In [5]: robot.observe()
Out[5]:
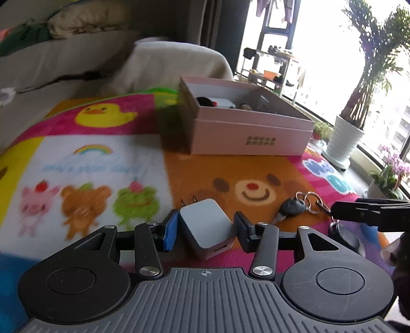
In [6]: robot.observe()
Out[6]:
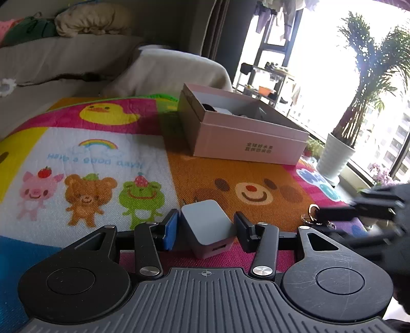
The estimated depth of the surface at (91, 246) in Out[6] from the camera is 7.2 centimetres.
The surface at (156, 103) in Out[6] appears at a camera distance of 42.9 centimetres.
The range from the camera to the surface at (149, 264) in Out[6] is 6.4 centimetres.
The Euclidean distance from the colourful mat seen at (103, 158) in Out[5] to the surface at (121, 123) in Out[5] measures 10.7 centimetres.
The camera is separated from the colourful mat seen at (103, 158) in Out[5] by 21.4 centimetres.
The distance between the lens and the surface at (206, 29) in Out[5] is 67.2 centimetres.
